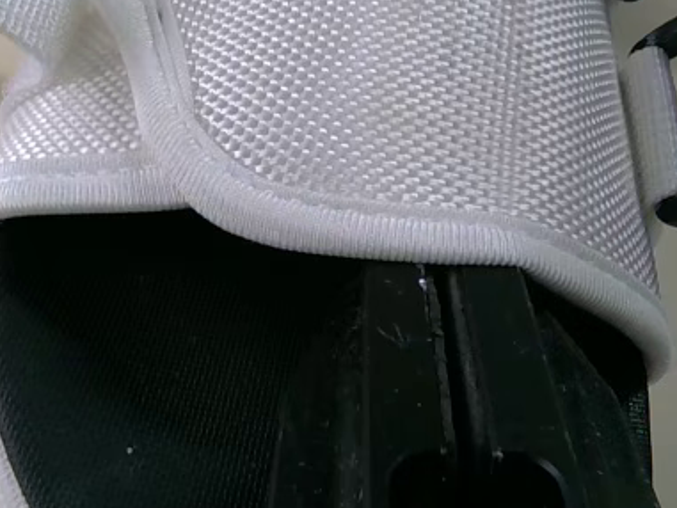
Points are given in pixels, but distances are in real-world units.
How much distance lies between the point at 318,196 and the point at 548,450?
3.4cm

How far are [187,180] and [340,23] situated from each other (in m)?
0.03

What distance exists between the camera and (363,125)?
78 mm

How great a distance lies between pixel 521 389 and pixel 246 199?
34 millimetres

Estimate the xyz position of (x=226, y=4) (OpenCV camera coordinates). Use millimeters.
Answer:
(-14, -31, 83)

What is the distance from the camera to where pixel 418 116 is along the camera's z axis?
0.260ft

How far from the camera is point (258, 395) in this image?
8.7 cm

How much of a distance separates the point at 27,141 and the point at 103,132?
1.1cm

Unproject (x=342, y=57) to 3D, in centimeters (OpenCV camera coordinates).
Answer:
(0.0, -2.3, 8.1)

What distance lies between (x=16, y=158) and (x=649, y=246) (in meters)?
0.08

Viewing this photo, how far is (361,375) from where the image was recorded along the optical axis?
6.2 cm

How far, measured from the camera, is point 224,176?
0.251 feet

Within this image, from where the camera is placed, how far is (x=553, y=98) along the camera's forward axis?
0.09 m

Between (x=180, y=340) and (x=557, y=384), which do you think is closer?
(x=557, y=384)

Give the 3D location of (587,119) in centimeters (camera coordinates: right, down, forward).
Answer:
(3.2, -1.7, 8.8)

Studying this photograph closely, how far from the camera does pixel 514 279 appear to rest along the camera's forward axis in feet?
0.23

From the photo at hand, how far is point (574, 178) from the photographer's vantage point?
81mm

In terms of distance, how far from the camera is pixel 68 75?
91mm
